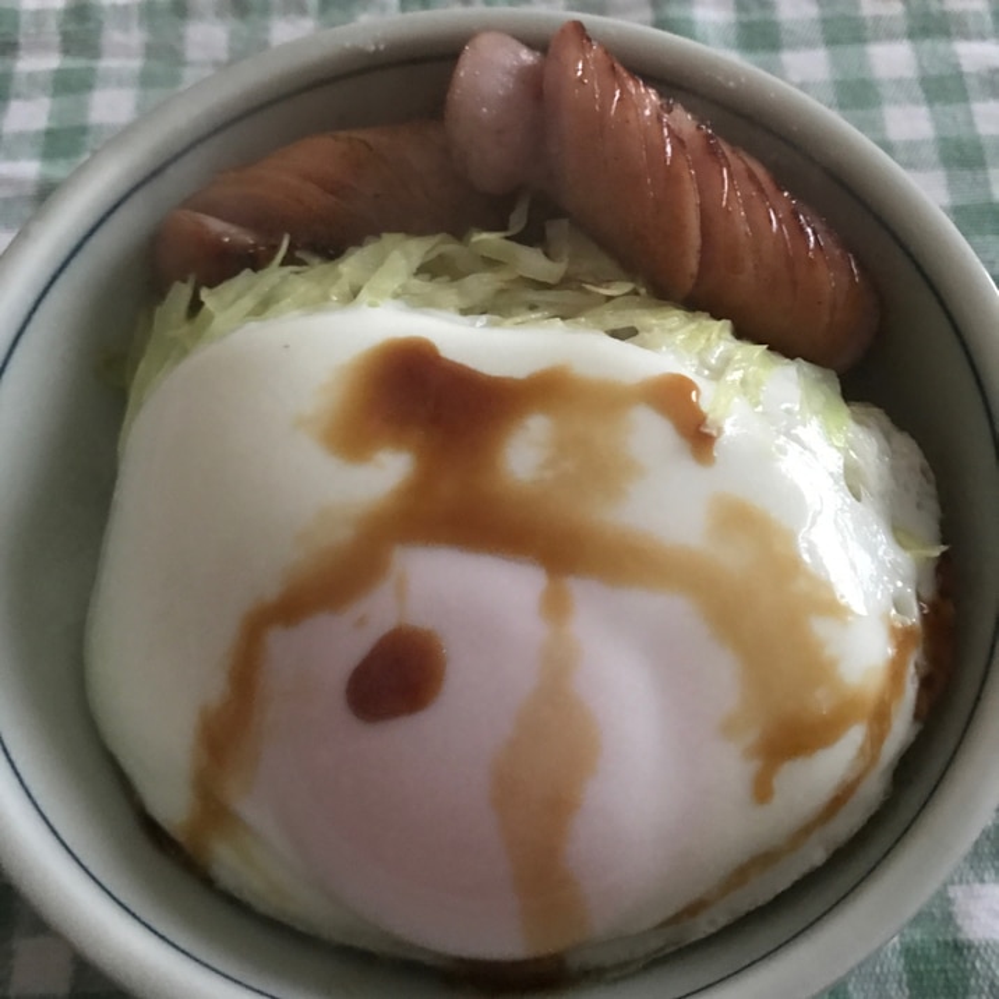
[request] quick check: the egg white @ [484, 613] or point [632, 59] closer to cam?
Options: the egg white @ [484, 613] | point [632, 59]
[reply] the egg white @ [484, 613]
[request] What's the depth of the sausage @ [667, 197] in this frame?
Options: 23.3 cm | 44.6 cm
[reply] 23.3 cm
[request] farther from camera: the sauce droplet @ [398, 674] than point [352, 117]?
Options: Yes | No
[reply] No
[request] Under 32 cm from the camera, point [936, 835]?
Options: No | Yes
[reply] Yes
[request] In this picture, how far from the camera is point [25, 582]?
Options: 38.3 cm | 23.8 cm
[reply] 23.8 cm
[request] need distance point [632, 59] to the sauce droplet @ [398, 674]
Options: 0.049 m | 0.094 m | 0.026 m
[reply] 0.094 m
